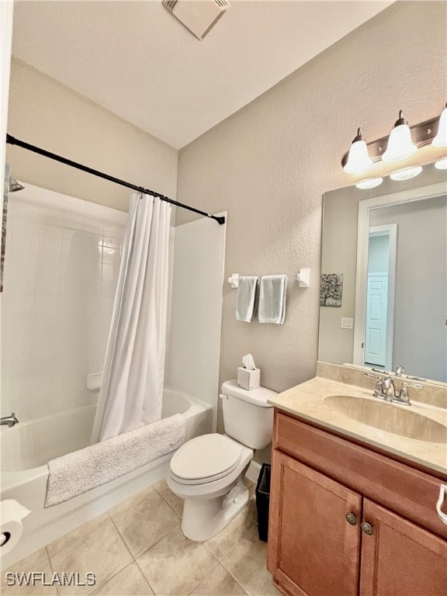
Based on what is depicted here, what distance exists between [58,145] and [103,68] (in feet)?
2.00

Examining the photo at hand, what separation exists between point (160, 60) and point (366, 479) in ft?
7.98

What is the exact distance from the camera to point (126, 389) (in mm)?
1605

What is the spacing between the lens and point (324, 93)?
4.87 ft

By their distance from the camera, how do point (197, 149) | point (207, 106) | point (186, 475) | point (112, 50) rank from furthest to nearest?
point (197, 149) > point (207, 106) > point (112, 50) > point (186, 475)

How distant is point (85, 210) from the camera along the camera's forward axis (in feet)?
6.36

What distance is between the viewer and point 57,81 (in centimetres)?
177

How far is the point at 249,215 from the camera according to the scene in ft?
6.10

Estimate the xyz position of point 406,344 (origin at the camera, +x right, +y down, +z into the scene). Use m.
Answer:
(0.90, 0.23, 1.20)

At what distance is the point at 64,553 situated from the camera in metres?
1.20

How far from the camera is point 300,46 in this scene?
147cm

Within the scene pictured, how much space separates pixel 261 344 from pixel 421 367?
883 mm

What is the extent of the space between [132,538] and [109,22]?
2.83m

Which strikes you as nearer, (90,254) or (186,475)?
(186,475)

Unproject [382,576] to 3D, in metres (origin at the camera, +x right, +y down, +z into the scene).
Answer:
(0.50, 0.88, 0.77)

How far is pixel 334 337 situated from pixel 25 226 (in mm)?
2135

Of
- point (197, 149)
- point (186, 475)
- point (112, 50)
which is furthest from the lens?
point (197, 149)

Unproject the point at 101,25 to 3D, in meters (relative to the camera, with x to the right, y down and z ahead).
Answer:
(-0.70, -1.56, 1.40)

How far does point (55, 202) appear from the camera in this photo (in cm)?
180

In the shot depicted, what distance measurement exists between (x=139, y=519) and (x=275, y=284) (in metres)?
1.60

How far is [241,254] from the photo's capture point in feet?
6.23

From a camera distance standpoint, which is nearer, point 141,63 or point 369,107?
point 369,107
